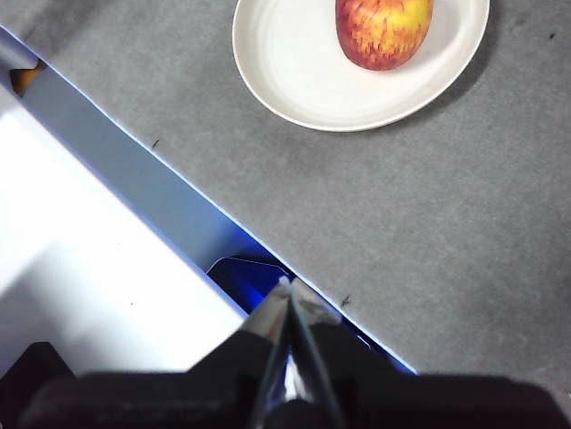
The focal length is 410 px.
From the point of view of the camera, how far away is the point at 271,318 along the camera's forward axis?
0.339 ft

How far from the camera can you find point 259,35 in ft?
1.205

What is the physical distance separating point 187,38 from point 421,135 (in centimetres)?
24.0

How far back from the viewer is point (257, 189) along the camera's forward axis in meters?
0.341

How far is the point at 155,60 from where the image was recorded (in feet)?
1.316

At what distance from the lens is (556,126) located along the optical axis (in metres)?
0.287

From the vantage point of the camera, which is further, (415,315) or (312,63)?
(312,63)

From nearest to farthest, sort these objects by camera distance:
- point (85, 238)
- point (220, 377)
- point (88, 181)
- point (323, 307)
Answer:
point (220, 377) → point (323, 307) → point (85, 238) → point (88, 181)

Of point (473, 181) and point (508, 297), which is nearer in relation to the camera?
point (508, 297)

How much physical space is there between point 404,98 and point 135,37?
27.4 cm

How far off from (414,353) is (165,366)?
0.195m

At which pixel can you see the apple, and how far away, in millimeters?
[384,25], 271 millimeters

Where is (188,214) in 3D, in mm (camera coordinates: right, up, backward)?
(-273, -1, -1172)

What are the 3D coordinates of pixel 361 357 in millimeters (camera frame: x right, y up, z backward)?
(16, -29, -86)

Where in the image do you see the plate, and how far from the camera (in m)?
[302, 68], 0.352 m

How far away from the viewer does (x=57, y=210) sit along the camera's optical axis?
1.327 feet

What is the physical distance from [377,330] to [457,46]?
0.722 ft

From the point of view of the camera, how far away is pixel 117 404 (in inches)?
2.09

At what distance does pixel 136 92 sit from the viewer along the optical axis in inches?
15.67
